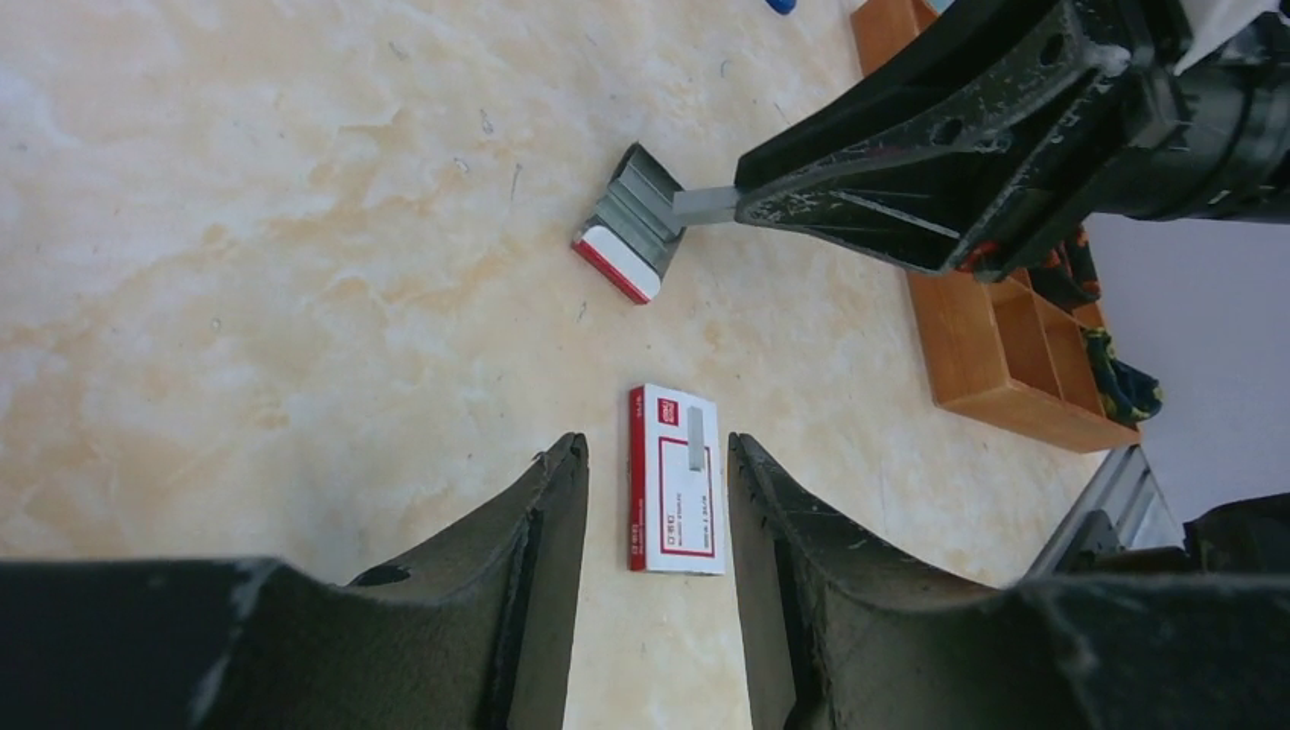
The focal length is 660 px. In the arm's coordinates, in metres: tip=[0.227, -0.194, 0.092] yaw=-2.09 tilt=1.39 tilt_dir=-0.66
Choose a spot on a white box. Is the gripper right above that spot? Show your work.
White box: at (679, 485)
Spot straight below the gripper: (497, 519)
Offset right in the image ≈ 0.065 m
Offset up in the image ≈ 0.021 m
Image right, in the arm's axes = (cos(yaw), sin(yaw)) = (cos(-2.09), sin(-2.09)) = (-0.496, -0.868)
Image up, in the arm's axes = (-sin(yaw), cos(yaw)) = (0.868, -0.496)
Move = offset right × image right + offset up × image up = 0.065 × (-0.496, -0.868) + 0.021 × (0.868, -0.496) = (-0.014, -0.067) m
New position = tip + move = (0.227, -0.194) + (-0.014, -0.067) = (0.213, -0.261) m
Length of the move = √((-0.014)² + (-0.067)²) = 0.068 m
Lined up (within 0.02 m)? 0.068 ≥ 0.02, so no
